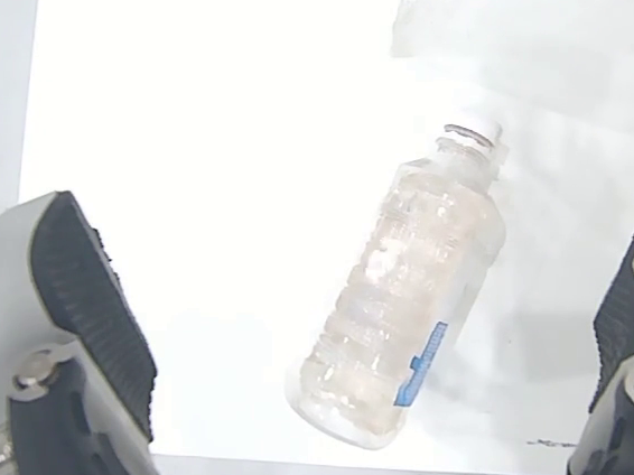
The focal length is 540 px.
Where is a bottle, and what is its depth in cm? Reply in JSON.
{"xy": [411, 289], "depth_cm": 26.2}
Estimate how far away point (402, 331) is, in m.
0.261
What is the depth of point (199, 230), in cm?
35.0
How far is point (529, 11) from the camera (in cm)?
32.9
